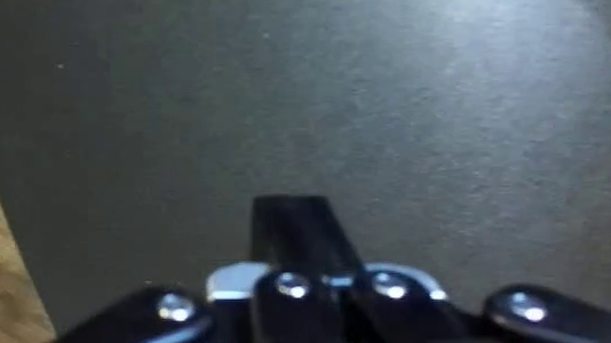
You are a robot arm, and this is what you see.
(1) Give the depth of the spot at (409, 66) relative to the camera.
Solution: Roughly 11.4 inches from the viewpoint.
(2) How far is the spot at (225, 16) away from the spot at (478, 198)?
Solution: About 4.3 inches, straight-line.
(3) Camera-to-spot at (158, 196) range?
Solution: 12.9 inches, roughly.
